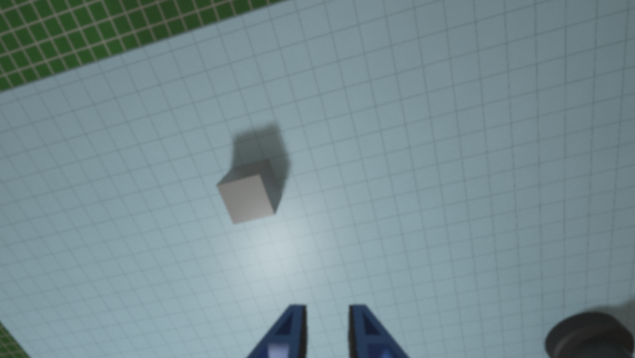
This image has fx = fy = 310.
In this photo, of the surface at <185, 226> and the cube at <250, 191>, the one closer to the camera is the cube at <250, 191>.
The surface at <363, 108> sits 29 cm from the camera.
The distance between the lens and the surface at <567, 15> is 25 cm.
The surface at <298, 109> is at a depth of 29 cm.
From where the picture was taken, the surface at <349, 219> is about 33 cm away.
The surface at <409, 341> appears at a camera distance of 39 cm.
The image puts the surface at <460, 45> at a depth of 26 cm.
